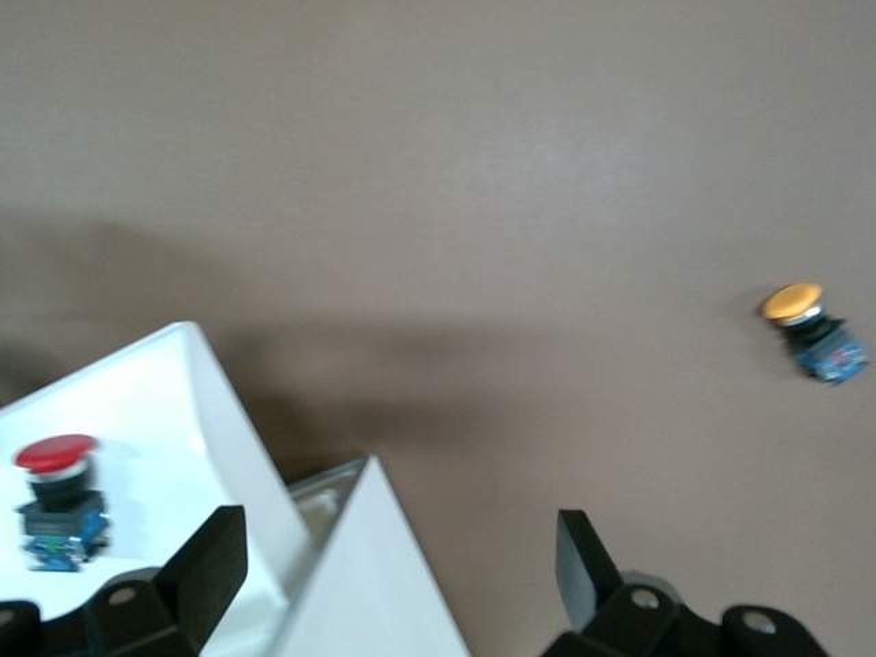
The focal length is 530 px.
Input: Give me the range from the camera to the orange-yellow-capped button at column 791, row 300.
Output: ~41.2 cm
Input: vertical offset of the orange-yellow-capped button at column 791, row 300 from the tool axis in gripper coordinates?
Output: 5.4 cm up
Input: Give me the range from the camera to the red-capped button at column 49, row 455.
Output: ~31.9 cm
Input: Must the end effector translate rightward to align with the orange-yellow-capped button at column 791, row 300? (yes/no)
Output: yes
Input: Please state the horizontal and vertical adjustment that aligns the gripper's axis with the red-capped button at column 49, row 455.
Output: 22.6 cm left, 3.4 cm down
